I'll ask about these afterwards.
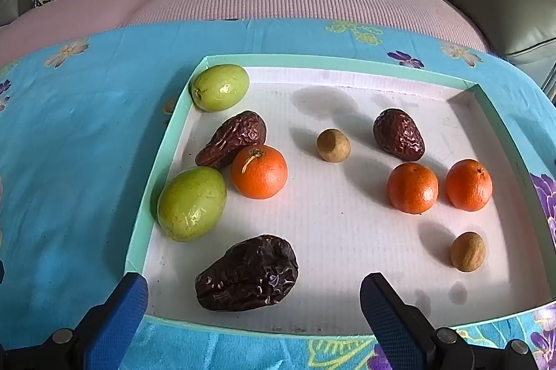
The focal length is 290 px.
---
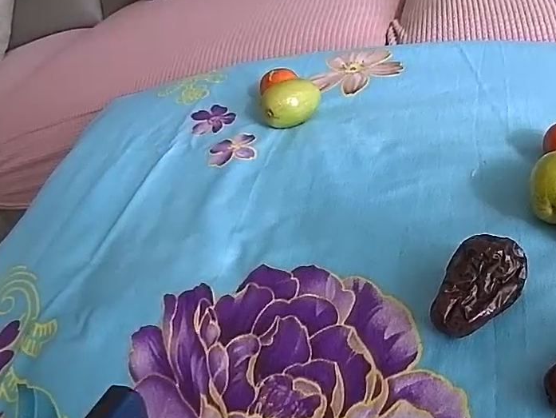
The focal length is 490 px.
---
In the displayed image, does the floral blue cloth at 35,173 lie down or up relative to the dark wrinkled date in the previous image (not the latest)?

Up

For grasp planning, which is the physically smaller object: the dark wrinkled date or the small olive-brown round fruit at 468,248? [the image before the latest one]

The small olive-brown round fruit

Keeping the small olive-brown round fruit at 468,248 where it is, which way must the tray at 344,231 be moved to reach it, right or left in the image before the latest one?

Right

